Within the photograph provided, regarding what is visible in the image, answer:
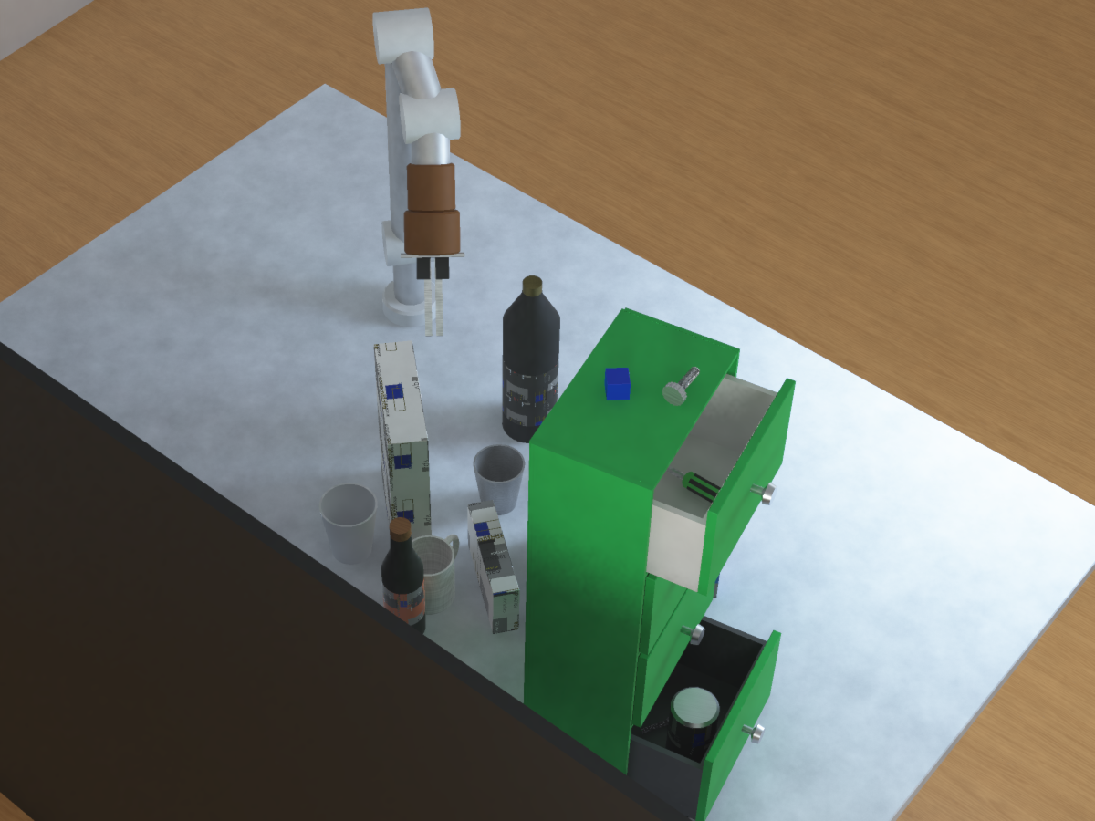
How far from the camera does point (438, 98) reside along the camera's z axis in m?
2.839

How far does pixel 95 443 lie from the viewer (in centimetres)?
237.4

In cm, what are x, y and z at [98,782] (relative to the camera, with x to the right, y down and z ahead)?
(-73.6, 60.9, 317.1)

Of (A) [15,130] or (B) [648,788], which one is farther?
(A) [15,130]

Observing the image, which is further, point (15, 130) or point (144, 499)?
point (15, 130)

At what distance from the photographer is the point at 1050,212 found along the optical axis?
15.748ft

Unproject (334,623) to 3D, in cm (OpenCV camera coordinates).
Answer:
(-24.5, 24.5, 222.4)

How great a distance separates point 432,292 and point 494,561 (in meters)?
0.641

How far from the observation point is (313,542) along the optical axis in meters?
2.946

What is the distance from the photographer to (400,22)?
2811mm

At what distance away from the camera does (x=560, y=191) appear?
15.793ft

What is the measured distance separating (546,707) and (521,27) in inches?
120.15

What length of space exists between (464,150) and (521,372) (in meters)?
2.031

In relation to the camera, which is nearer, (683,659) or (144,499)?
(144,499)

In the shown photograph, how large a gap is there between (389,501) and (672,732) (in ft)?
1.827

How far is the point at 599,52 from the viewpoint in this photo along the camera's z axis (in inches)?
205.04

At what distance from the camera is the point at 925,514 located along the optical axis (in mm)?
3012
